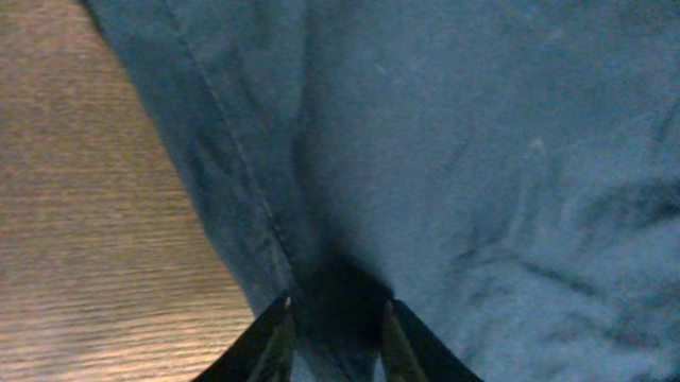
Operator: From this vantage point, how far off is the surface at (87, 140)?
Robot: approximately 10.3cm
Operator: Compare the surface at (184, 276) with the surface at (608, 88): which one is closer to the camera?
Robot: the surface at (184, 276)
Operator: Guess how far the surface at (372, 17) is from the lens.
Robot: approximately 11.6cm
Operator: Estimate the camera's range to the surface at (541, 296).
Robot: approximately 12.7cm
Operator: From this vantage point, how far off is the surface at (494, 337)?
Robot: approximately 12.3cm
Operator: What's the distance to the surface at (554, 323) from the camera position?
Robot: approximately 12.8cm
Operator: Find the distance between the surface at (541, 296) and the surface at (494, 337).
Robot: approximately 2.4cm
